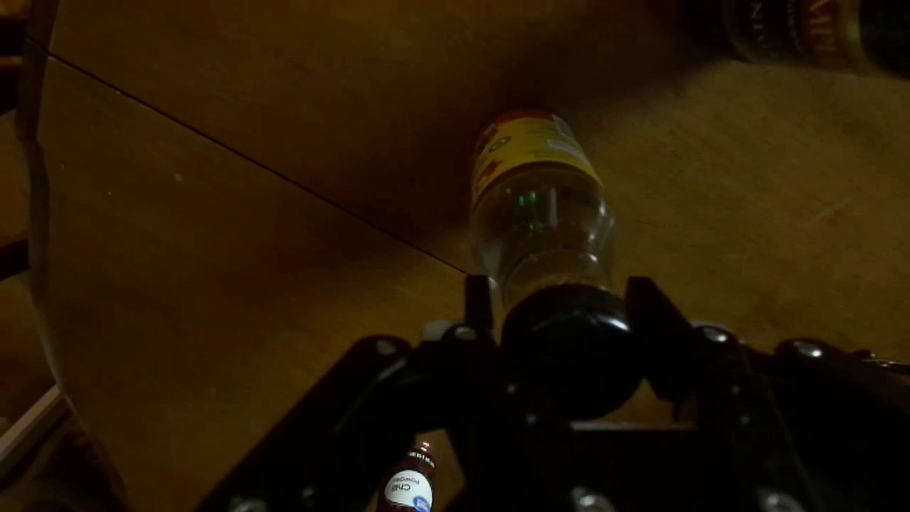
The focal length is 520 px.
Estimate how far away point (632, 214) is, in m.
0.340
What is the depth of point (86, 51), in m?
0.303
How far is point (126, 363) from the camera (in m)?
0.416
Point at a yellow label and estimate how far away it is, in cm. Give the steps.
Location: (529, 137)
Endpoints: (475, 160), (577, 143)
Apparent size = √((577 - 475)² + (160 - 143)²) = 103 px
Physical size ≈ 5.2 cm
Distance from the camera = focal length · physical size / apparent size = 520 · 5.2 / 103 = 26.3 cm
